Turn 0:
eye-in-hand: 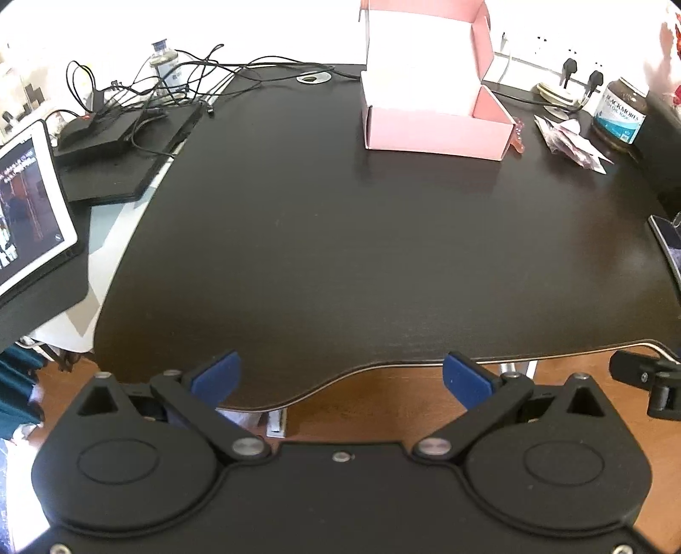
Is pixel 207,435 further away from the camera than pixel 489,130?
no
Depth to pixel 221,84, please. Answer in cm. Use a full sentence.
From the viewpoint of this photo, pixel 221,84 is 48.4 centimeters away.
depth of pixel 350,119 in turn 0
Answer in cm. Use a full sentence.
The camera is separated from pixel 350,119 in turn 0 by 38.6 centimeters.
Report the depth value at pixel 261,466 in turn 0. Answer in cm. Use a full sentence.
From the look of it, pixel 261,466 in turn 0 is 5.3 centimeters from the camera.
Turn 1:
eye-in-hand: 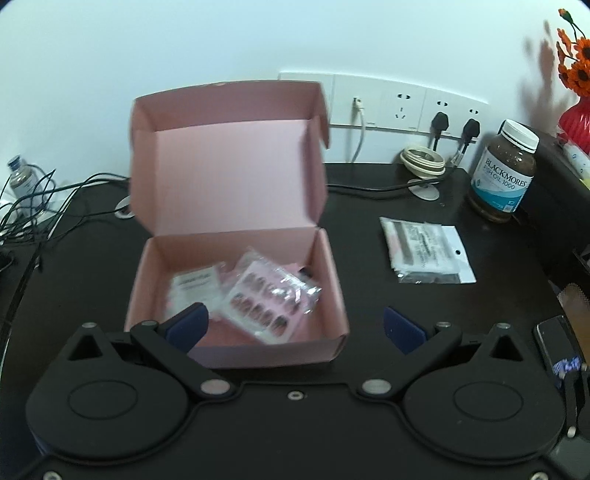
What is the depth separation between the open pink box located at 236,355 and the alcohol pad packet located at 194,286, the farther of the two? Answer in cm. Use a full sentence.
Subtracting the depth of the open pink box located at 236,355 from that of the alcohol pad packet located at 194,286 gives 4.2 centimeters.
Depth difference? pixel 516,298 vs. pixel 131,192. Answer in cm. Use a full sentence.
In this image, pixel 516,298 is behind pixel 131,192 by roughly 7.9 centimeters.
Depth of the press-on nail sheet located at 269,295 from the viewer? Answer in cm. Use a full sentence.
From the look of it, the press-on nail sheet located at 269,295 is 24.2 centimeters from the camera.
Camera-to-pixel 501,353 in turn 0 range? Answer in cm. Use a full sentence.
The range from the camera to pixel 501,353 in turn 0 is 21.6 centimeters.
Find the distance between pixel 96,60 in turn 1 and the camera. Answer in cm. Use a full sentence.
From the lens, pixel 96,60 in turn 1 is about 28.4 centimeters away.
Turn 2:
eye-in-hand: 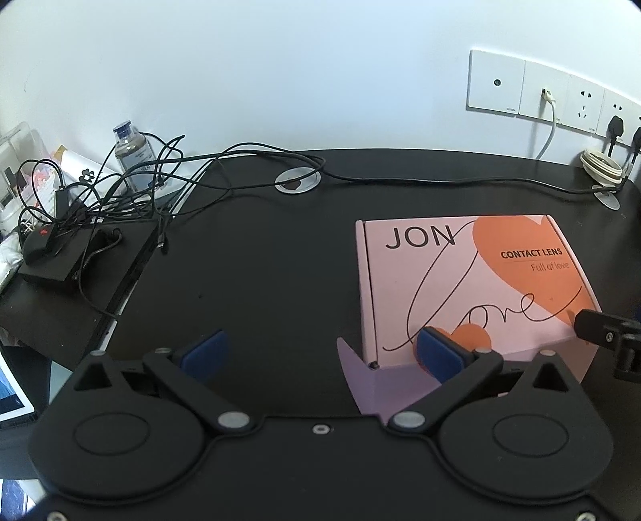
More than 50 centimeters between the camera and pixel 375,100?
no
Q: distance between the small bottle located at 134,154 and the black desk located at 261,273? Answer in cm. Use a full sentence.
The distance from the small bottle located at 134,154 to the black desk located at 261,273 is 36.9 centimeters.
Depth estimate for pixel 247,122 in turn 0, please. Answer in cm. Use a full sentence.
From where the picture was taken, pixel 247,122 in turn 0 is about 38.8 centimeters away.
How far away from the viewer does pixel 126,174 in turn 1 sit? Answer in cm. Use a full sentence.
The camera is separated from pixel 126,174 in turn 1 by 43.9 centimeters.
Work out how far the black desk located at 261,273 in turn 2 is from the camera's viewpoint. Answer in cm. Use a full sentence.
The camera's distance to the black desk located at 261,273 in turn 2 comes out to 27.9 centimeters.
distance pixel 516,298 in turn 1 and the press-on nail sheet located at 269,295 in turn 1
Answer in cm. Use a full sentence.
Taking depth into account, pixel 516,298 in turn 1 and the press-on nail sheet located at 269,295 in turn 1 are 32.8 centimeters apart.
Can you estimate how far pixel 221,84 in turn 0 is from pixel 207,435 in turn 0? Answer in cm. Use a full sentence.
A straight line from pixel 207,435 in turn 0 to pixel 221,84 in turn 0 would be 61.1 centimeters long.
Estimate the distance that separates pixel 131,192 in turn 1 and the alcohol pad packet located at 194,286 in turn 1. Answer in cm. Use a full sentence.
Between pixel 131,192 in turn 1 and the alcohol pad packet located at 194,286 in turn 1, the distance is 10.3 centimeters.
